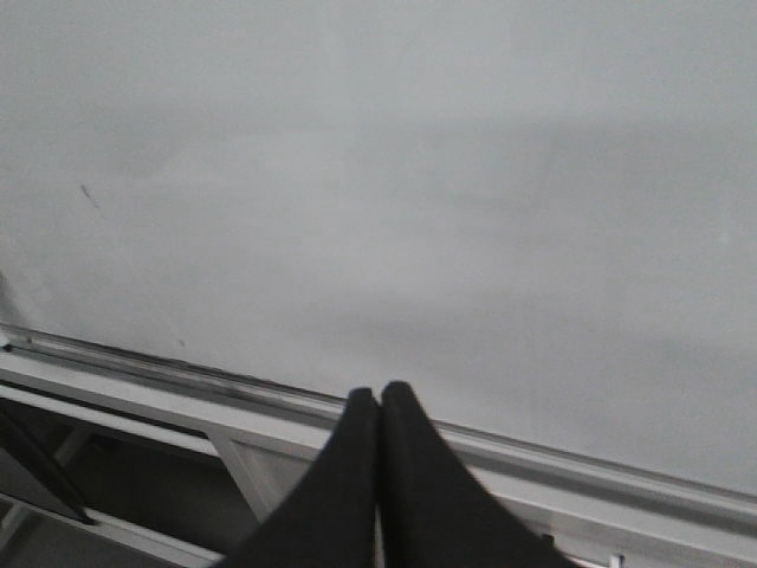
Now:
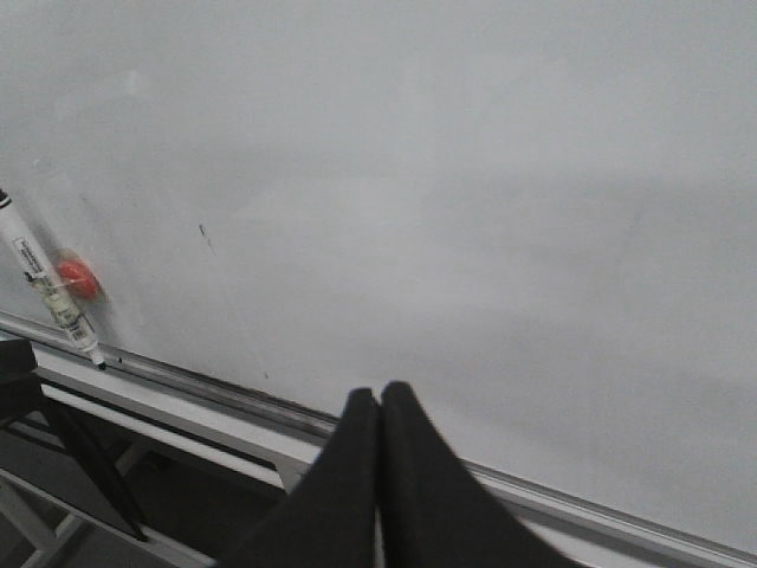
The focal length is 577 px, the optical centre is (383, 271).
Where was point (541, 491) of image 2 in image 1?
[479, 438]
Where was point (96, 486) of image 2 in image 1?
[31, 475]
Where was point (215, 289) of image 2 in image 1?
[114, 253]
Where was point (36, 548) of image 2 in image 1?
out of view
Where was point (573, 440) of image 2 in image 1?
[506, 383]
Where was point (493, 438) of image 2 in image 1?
[427, 388]
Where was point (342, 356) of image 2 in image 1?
[262, 316]
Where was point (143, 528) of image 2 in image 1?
[88, 511]
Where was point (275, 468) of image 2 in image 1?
[207, 436]
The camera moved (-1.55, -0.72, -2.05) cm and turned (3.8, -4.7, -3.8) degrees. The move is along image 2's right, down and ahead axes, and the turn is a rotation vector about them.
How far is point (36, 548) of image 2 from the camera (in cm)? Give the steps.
Same point in image 1: out of view, so can't triangulate
Depth ≈ 115.0 cm
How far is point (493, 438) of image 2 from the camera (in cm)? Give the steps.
Same point in image 1: (427, 388)
Lens distortion: small
Corrected for the turn = (427, 388) rotated by (-3.8, 4.7, 3.8) degrees = (467, 434)
Parallax in x = 467 - 493 = -26 px
Pixels from centre = 467 - 383 = 84 px
Depth = (focal length × move right - pixels from centre × move ahead) / parallax = (577 × (-1.55) - 84 × (-2.05)) / (-26) = (-894.35 - (-172.2)) / (-26) = -722.15 / (-26) = 27.8 cm
